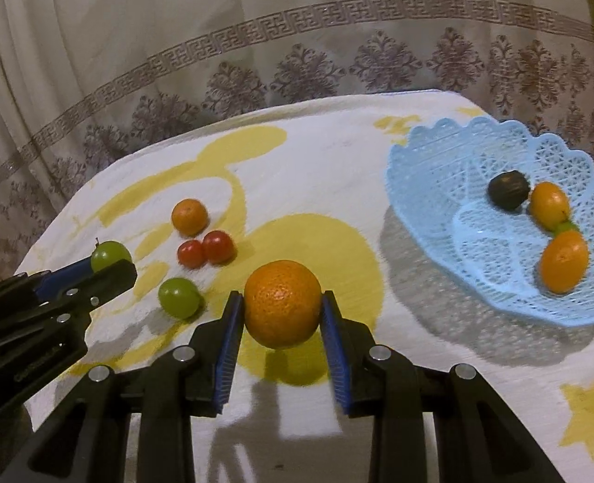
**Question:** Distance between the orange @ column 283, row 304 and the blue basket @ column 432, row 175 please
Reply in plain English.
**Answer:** The distance from the orange @ column 283, row 304 to the blue basket @ column 432, row 175 is 0.183 m.

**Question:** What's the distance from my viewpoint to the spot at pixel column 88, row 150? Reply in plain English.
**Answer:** The picture puts the spot at pixel column 88, row 150 at a depth of 0.558 m.

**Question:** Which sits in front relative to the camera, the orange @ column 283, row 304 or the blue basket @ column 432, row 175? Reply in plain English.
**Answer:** Between the blue basket @ column 432, row 175 and the orange @ column 283, row 304, the nearer to the camera turns out to be the orange.

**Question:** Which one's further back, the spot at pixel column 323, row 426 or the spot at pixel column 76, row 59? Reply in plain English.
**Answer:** Seen from the camera, of the spot at pixel column 323, row 426 and the spot at pixel column 76, row 59 the further one is the spot at pixel column 76, row 59.

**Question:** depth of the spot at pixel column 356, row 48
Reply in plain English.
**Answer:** Measured from the camera, the spot at pixel column 356, row 48 is 0.449 m away.

